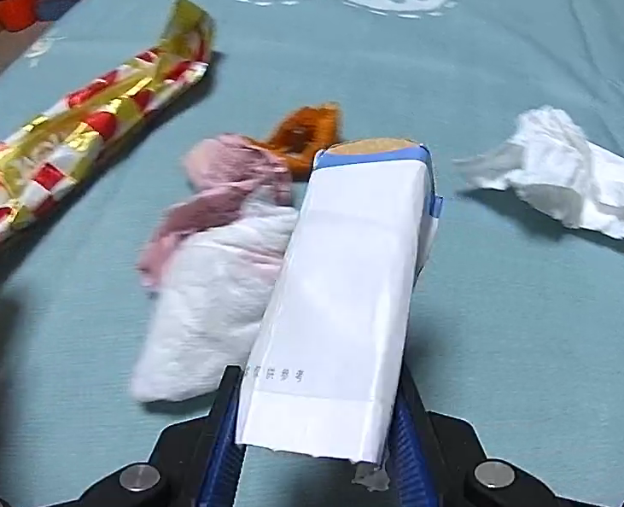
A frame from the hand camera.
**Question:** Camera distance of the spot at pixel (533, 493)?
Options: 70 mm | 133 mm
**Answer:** 70 mm

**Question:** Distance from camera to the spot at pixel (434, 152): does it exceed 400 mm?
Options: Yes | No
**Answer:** No

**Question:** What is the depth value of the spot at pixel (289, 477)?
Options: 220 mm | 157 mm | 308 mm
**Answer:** 157 mm

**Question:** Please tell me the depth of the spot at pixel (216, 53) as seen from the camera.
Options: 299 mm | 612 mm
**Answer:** 299 mm

